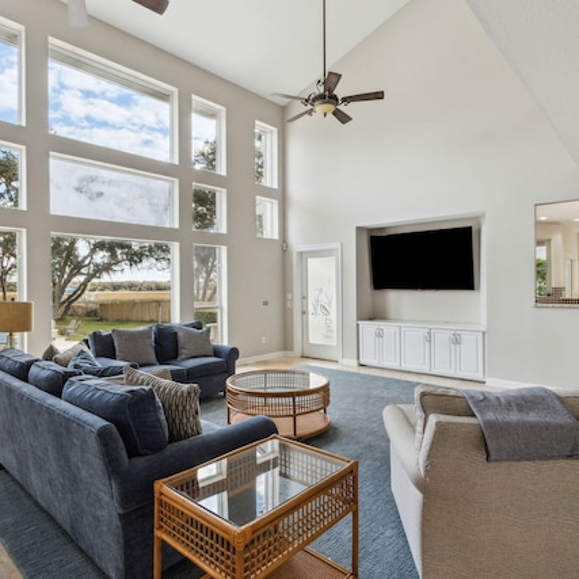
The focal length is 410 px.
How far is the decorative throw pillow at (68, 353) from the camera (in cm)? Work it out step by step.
Opposite edges: (56, 363), (83, 343)
Real size ≈ 27.5 cm
Size in the image = √((83 − 56)² + (363 − 343)²) = 34 px
Depth = focal length × real size ÷ size in the image = 410 × 27.5 ÷ 34 = 331.6 cm
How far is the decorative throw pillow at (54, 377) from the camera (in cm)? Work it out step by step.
Opposite edges: (34, 362), (76, 376)
Real size ≈ 26.6 cm
Size in the image = √((76 − 34)² + (376 − 362)²) = 44 px
Depth = focal length × real size ÷ size in the image = 410 × 26.6 ÷ 44 = 247.9 cm
